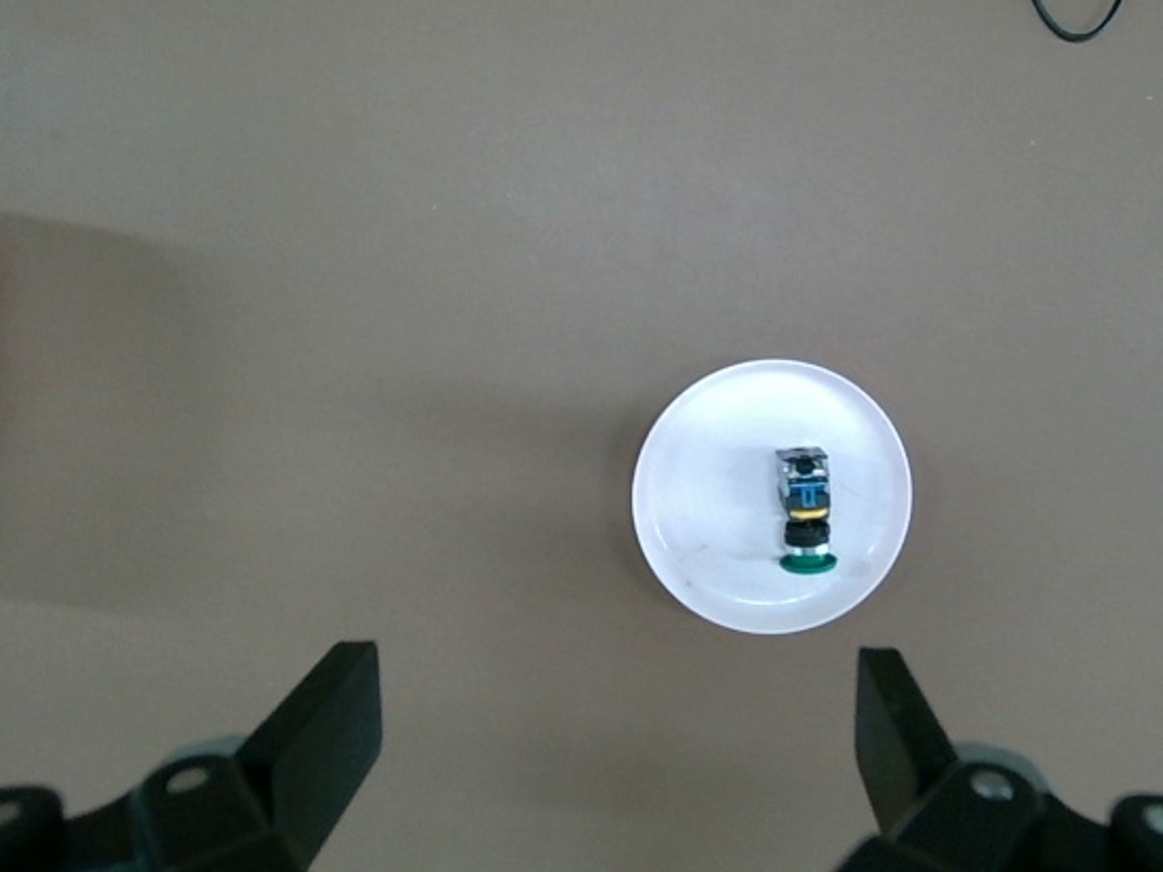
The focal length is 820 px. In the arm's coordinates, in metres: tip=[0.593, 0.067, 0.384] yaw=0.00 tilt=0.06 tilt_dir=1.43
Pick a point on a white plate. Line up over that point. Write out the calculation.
White plate: pixel (708, 514)
Spot straight below the gripper: (653, 424)
Error right in the image ≈ 0.037 m
Error up in the image ≈ -0.062 m
Image right, in the arm's axes = (cos(yaw), sin(yaw)) = (cos(0.00), sin(0.00)) = (1.000, 0.000)
Image up, in the arm's axes = (-sin(yaw), cos(yaw)) = (0.000, 1.000)
Move = error right · image right + error up · image up = 0.037 · (1.000, 0.000) + (-0.062) · (0.000, 1.000) = (0.037, -0.062) m
Goal = tip + move = (0.593, 0.067) + (0.037, -0.062) = (0.630, 0.005) m
Distance to move = √(0.037² + (-0.062)²) = 0.072 m
Lined up already (within 0.02 m)? 0.072 ≥ 0.02, so no
